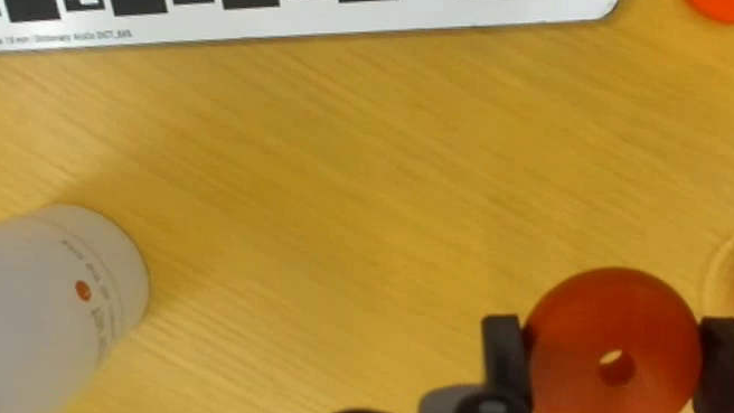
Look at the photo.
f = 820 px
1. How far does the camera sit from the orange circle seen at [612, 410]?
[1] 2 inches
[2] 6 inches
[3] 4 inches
2
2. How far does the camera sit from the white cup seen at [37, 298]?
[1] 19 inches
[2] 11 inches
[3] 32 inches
2
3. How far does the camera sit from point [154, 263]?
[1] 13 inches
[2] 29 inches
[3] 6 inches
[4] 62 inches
1
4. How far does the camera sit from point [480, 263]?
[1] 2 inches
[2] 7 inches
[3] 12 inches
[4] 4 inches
3
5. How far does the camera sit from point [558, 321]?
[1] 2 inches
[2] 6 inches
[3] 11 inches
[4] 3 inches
2
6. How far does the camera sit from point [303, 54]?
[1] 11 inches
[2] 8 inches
1
